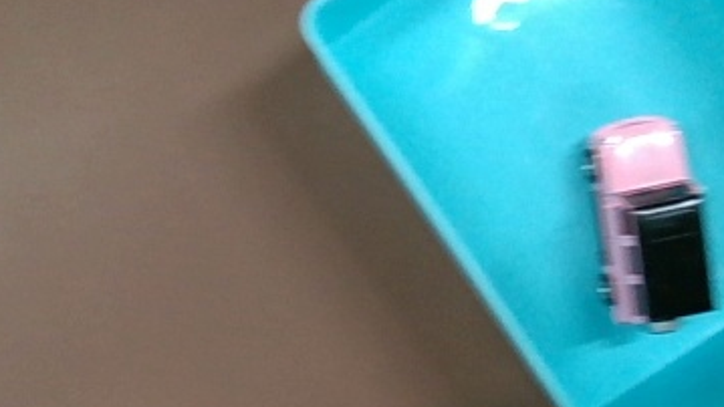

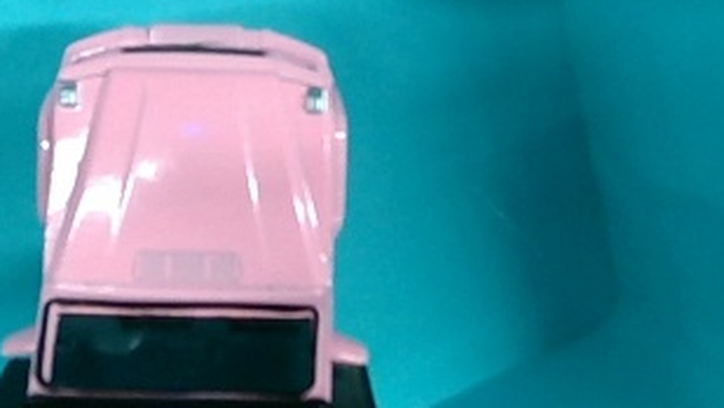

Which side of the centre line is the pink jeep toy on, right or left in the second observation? left
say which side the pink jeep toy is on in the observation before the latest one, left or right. right
